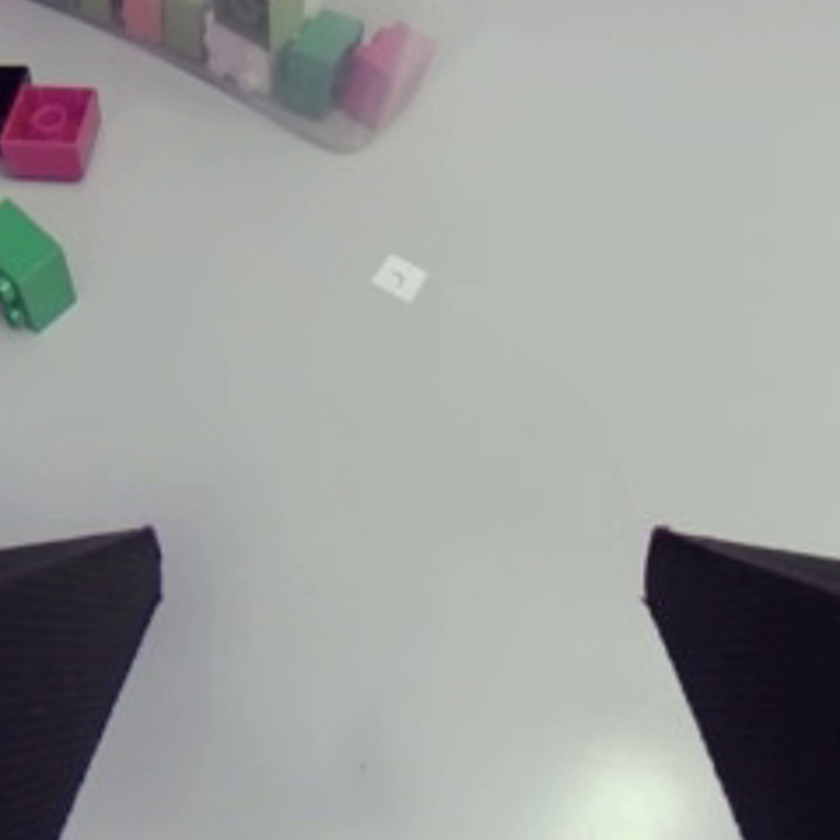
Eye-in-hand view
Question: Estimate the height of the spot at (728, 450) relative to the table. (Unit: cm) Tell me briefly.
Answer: Measured up from the table, the spot at (728, 450) is at 0.0 centimeters.

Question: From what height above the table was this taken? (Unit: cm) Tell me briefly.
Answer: The lens's height over the table is 23.6 centimeters.

